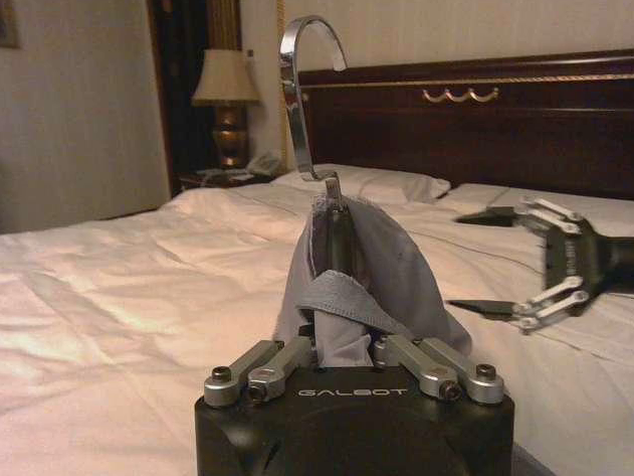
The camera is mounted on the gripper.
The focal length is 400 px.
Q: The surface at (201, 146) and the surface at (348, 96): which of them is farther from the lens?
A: the surface at (201, 146)
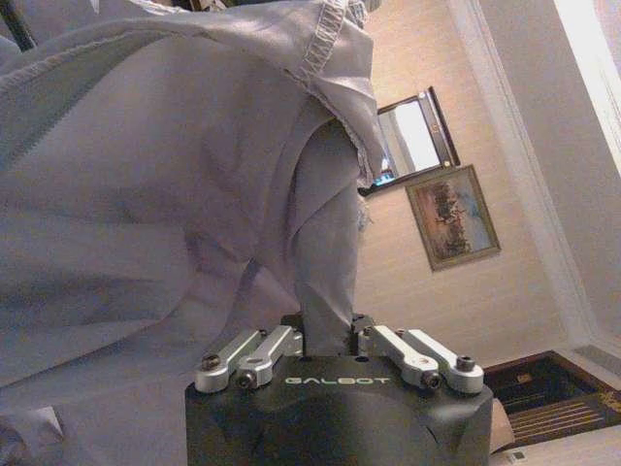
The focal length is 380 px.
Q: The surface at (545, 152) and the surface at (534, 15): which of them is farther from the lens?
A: the surface at (545, 152)
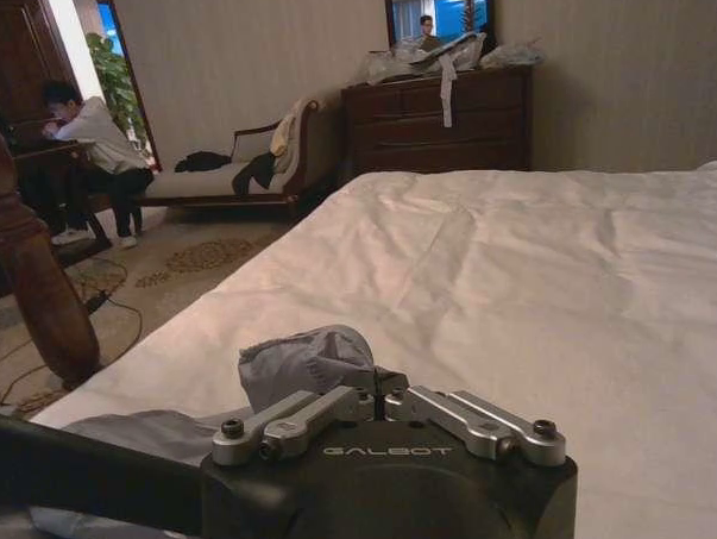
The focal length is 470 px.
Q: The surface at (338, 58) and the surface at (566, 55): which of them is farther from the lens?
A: the surface at (338, 58)
